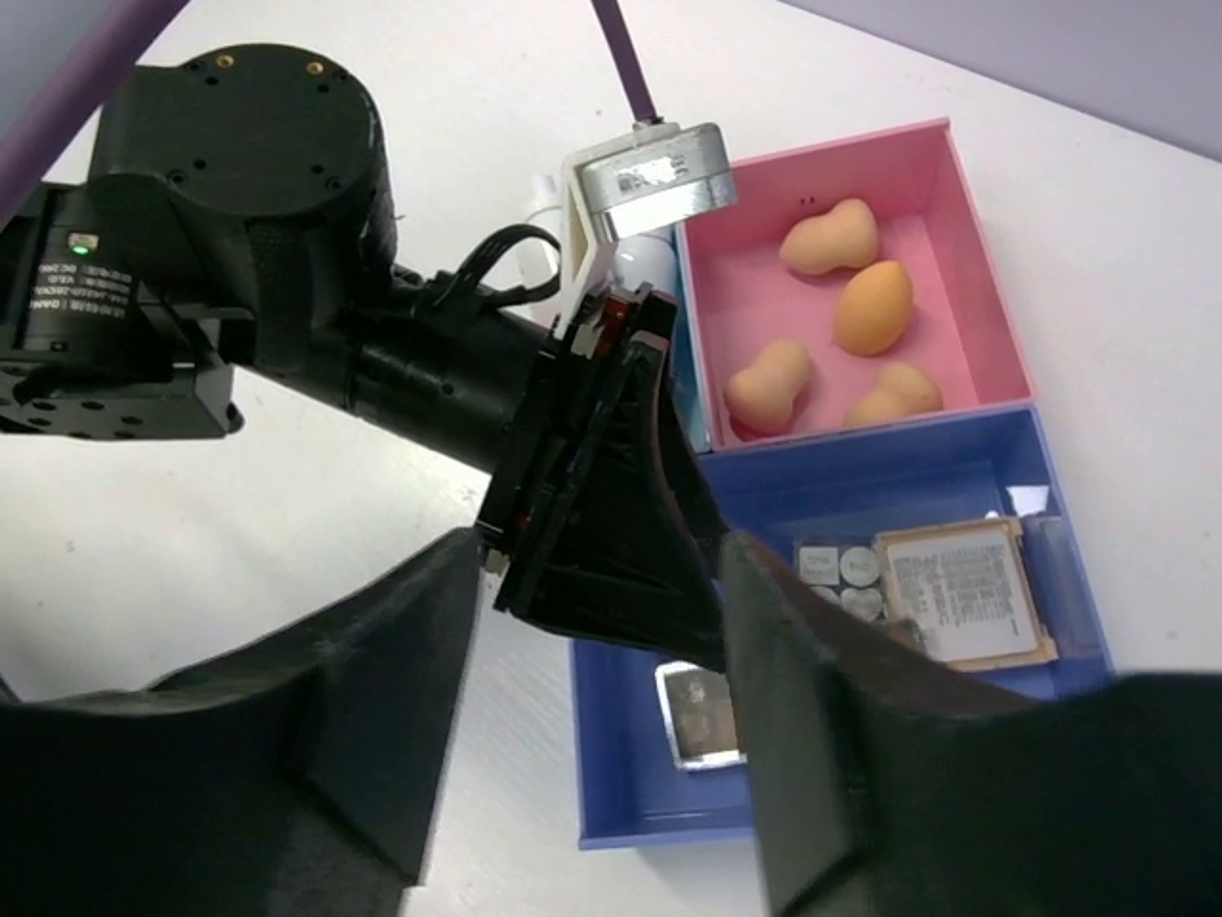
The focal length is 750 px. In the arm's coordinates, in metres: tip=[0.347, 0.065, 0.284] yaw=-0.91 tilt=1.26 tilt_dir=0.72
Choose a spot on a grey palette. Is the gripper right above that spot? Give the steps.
Grey palette: at (697, 713)
Where the gripper would land: (672, 632)
Offset right in the image ≈ -0.008 m (measured in the arm's xy plane; from this camera angle, the point appears right of the landing spot)
Offset up in the image ≈ -0.018 m
Image right, in the arm's axes = (cos(yaw), sin(yaw)) = (cos(-0.91), sin(-0.91)) = (0.614, -0.790)
Image up, in the arm's axes = (-sin(yaw), cos(yaw)) = (0.790, 0.614)
Move = offset right * image right + offset up * image up = -0.008 * (0.614, -0.790) + (-0.018) * (0.790, 0.614) = (-0.019, -0.005) m
Goal = tip + move = (0.347, 0.065) + (-0.019, -0.005) = (0.328, 0.060) m
Distance to move = sqrt((-0.019)^2 + (-0.005)^2) = 0.01965 m
Lined up (within 0.02 m)? 0.01965 < 0.02, so yes
